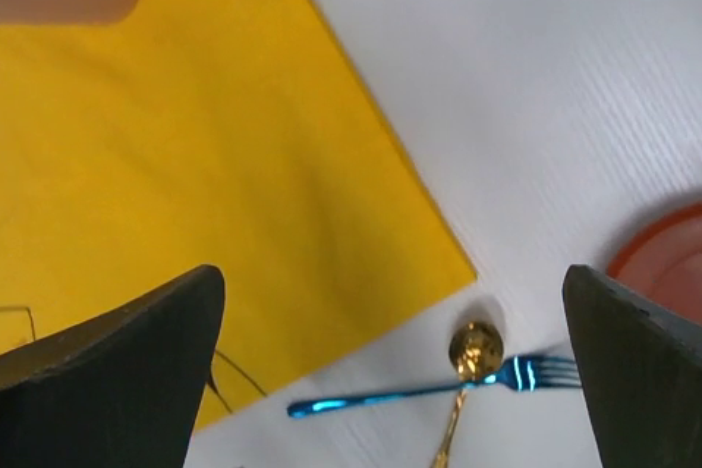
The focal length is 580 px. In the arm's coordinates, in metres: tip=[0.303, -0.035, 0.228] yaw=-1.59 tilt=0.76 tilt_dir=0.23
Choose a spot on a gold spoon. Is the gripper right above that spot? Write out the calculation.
Gold spoon: at (475, 349)
Where the gripper would land: (474, 177)
Error right in the image: about 0.005 m
Error up in the image: about -0.111 m
Image right, in the arm's axes = (cos(yaw), sin(yaw)) = (cos(-1.59), sin(-1.59)) = (-0.019, -1.000)
Image up, in the arm's axes = (-sin(yaw), cos(yaw)) = (1.000, -0.019)
Move = error right * image right + error up * image up = 0.005 * (-0.019, -1.000) + (-0.111) * (1.000, -0.019) = (-0.111, -0.003) m
Target = tip + move = (0.303, -0.035) + (-0.111, -0.003) = (0.192, -0.038) m
Distance to move = sqrt((-0.111)^2 + (-0.003)^2) = 0.111 m
Lined up (within 0.02 m)? 0.111 >= 0.02, so no
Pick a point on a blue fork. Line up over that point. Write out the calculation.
Blue fork: at (525, 373)
Where the gripper would land: (474, 177)
Error right in the image: about 0.037 m
Error up in the image: about -0.128 m
Image right, in the arm's axes = (cos(yaw), sin(yaw)) = (cos(-1.59), sin(-1.59)) = (-0.019, -1.000)
Image up, in the arm's axes = (-sin(yaw), cos(yaw)) = (1.000, -0.019)
Move = error right * image right + error up * image up = 0.037 * (-0.019, -1.000) + (-0.128) * (1.000, -0.019) = (-0.129, -0.035) m
Target = tip + move = (0.303, -0.035) + (-0.129, -0.035) = (0.174, -0.070) m
Distance to move = sqrt((-0.129)^2 + (-0.035)^2) = 0.134 m
Lined up to begin with (within 0.02 m)? 0.134 >= 0.02, so no
